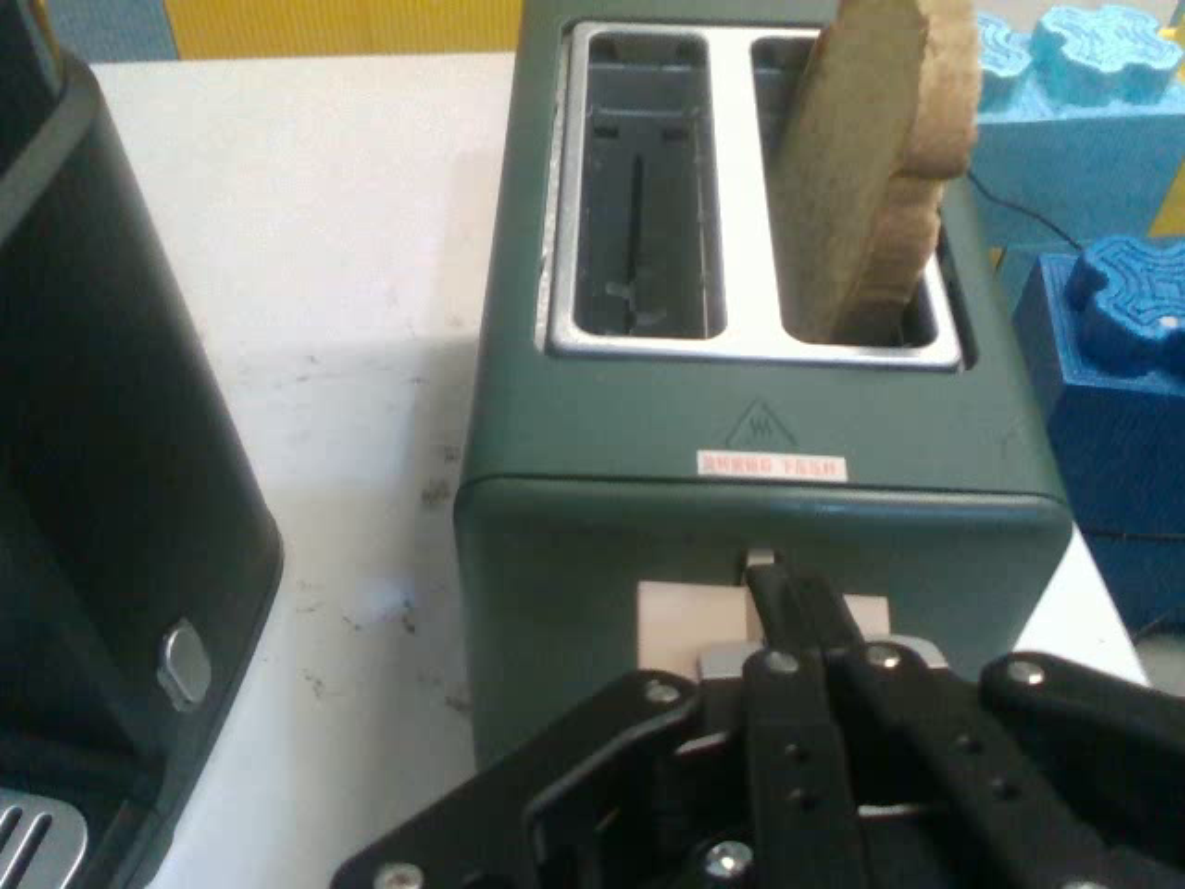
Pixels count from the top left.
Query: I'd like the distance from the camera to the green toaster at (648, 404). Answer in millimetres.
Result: ~238 mm
